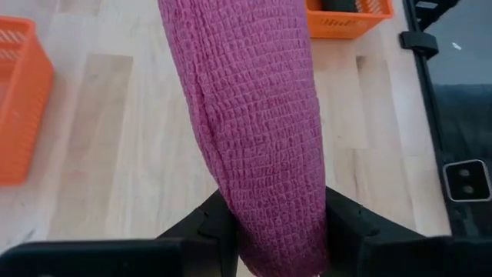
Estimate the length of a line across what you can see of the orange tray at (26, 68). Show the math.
Actual span ≈ 14.3 cm
Opposite edges: (26, 19), (26, 175)
Span in the image = 175 - 19 = 156 px
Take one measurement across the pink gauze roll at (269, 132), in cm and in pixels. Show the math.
Actual span ≈ 3.8 cm
Opposite edges: (198, 143), (320, 125)
Span in the image = √((320 - 198)² + (143 - 125)²) = 123 px
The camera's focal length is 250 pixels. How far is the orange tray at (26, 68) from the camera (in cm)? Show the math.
Distance = focal length × actual span / span in the image = 250 × 14.3 / 156 = 22.9 cm
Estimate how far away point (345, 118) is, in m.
0.311
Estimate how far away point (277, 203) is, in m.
0.074
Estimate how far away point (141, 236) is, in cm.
23.9
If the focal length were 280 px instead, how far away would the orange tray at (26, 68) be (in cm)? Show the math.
Distance = focal length × actual span / span in the image = 280 × 14.3 / 156 = 25.7 cm
